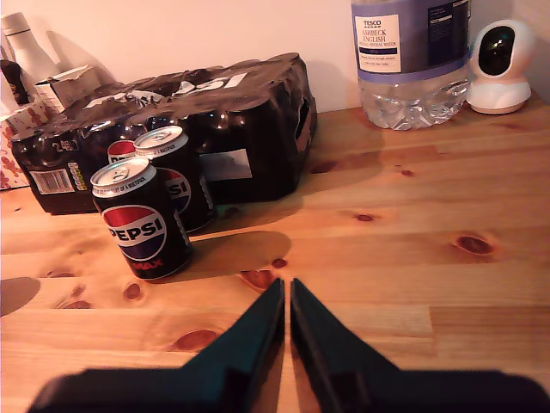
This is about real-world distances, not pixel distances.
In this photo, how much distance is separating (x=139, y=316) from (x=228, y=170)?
19.4 cm

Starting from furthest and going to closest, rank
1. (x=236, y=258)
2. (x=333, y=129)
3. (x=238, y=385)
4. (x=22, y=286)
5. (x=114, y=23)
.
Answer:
(x=114, y=23)
(x=333, y=129)
(x=22, y=286)
(x=236, y=258)
(x=238, y=385)

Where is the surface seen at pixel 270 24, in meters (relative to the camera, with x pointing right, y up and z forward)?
(-0.017, 0.300, 0.638)

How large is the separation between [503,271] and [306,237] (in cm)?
18.0

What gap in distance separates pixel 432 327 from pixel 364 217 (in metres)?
0.153

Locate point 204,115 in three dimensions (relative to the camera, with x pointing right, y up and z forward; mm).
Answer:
(-88, 107, 449)

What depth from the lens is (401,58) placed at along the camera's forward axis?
1.656 ft

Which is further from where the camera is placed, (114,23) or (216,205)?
(114,23)

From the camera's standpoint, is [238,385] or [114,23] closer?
[238,385]

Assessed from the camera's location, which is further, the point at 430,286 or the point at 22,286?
the point at 22,286

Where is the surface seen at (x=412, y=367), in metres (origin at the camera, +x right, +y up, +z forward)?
(0.088, -0.107, 0.264)

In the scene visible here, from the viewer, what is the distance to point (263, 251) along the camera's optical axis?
1.322ft

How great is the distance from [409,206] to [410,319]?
15.2 centimetres

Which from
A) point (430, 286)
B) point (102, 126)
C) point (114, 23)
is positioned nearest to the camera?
point (430, 286)

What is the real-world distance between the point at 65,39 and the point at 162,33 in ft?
0.656

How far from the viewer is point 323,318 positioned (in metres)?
0.099

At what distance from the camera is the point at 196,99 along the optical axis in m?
0.509

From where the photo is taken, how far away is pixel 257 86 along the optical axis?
499mm

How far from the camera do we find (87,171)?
52.2 cm

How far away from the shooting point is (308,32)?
634mm

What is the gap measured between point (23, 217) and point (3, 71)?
0.281m

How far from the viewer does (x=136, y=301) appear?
1.248 ft

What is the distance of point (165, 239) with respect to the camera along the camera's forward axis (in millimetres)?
378
